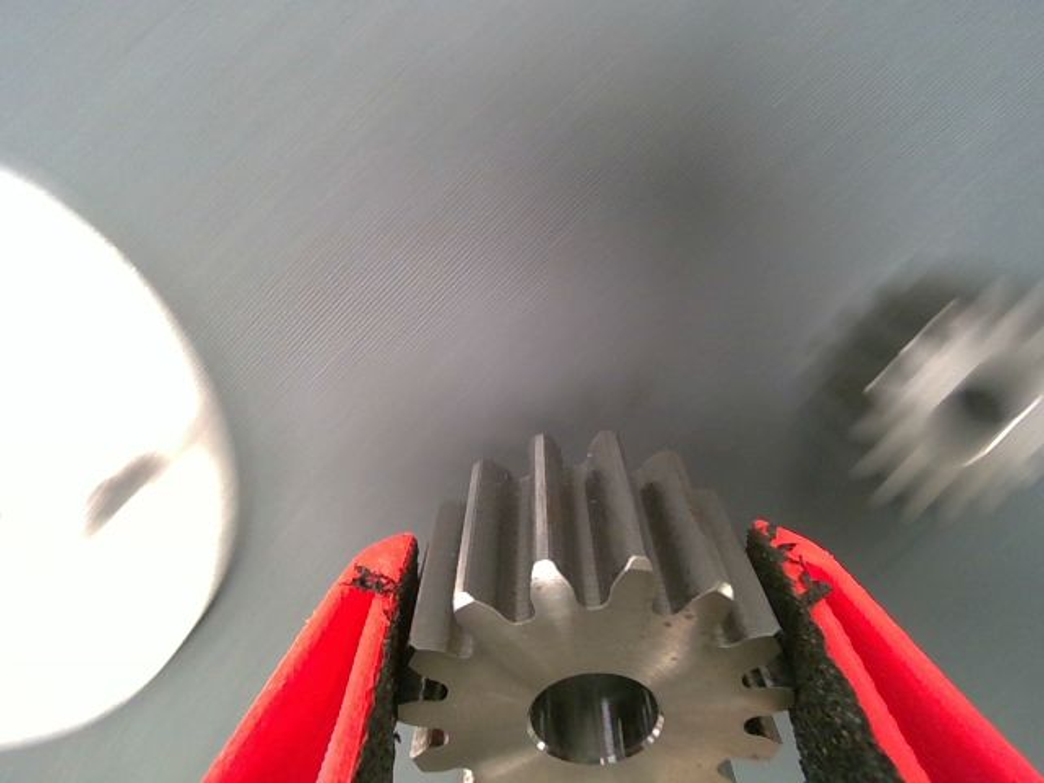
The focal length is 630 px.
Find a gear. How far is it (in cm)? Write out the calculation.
Position in the image: (592, 637)
Edge pixels: (416, 607), (769, 607)
Apparent size = 769 - 416 = 353 px
Actual size ≈ 4.2 cm
Depth = focal length · actual size / apparent size = 630 · 4.2 / 353 = 7.5 cm
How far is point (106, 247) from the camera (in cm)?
12.3
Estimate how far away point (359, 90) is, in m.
0.119
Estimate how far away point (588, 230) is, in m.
0.128
